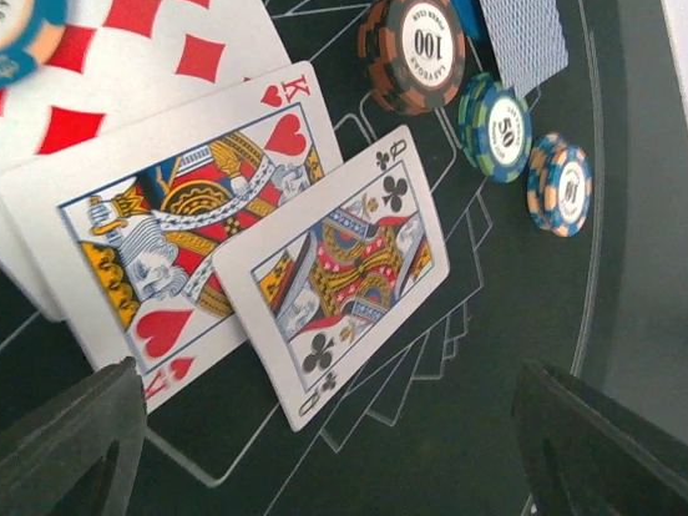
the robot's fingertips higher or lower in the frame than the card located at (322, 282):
Lower.
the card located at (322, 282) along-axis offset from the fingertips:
0.05 metres.
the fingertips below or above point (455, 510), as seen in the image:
Above.
